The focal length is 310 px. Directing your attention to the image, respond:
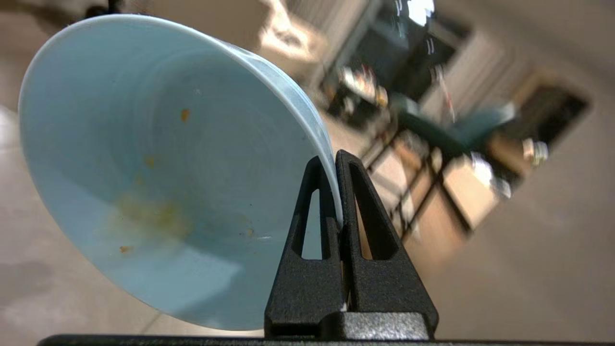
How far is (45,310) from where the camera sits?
1.900ft

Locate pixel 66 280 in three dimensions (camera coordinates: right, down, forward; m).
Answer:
(-0.511, 0.223, 0.644)

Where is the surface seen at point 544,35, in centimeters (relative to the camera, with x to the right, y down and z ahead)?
(35.7, -21.2, 46.1)

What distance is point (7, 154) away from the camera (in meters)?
0.83

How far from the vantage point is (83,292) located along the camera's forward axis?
2.109 feet

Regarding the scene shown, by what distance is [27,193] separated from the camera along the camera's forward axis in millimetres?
763

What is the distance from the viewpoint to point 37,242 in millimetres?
676

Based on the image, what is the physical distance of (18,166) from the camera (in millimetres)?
816

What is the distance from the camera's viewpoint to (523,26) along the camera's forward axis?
473mm

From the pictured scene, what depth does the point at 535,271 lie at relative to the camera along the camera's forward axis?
1.551 ft

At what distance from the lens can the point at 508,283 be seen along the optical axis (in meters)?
0.51
